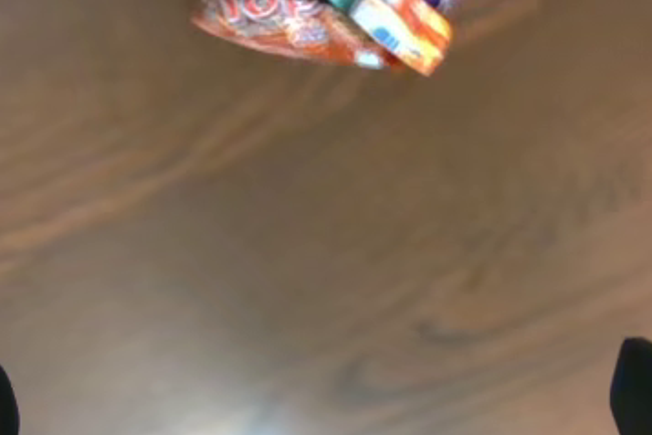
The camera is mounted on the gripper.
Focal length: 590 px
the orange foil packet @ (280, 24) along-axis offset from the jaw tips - 407 millimetres
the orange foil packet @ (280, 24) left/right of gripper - Left
